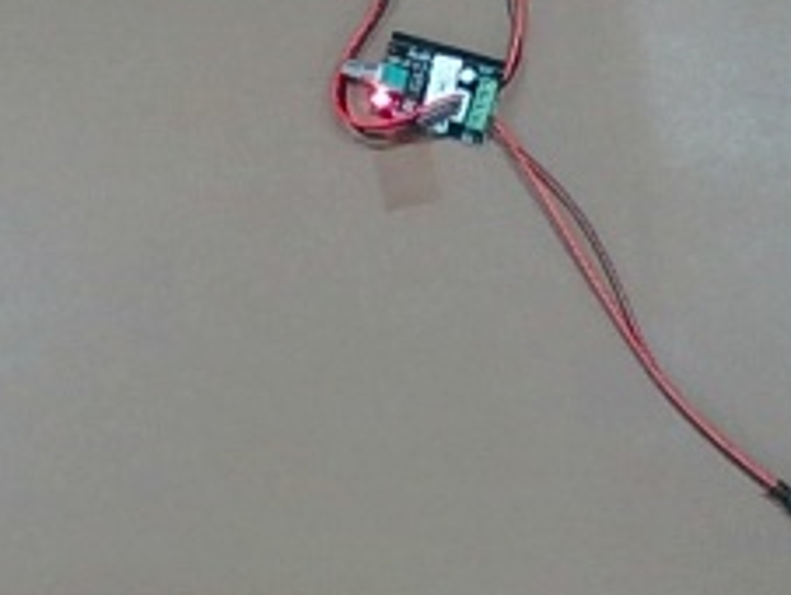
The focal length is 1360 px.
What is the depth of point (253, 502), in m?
0.59
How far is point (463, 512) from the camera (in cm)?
57.6
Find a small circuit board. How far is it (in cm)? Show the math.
Pixel: (425, 75)
Opposite edges: (378, 72), (496, 105)
Span in the image = √((496 − 378)² + (105 − 72)²) = 123 px
Real span ≈ 5.0 cm
Depth = focal length × real span ÷ span in the image = 1360 × 5.0 ÷ 123 = 55.3 cm
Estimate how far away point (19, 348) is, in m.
0.59
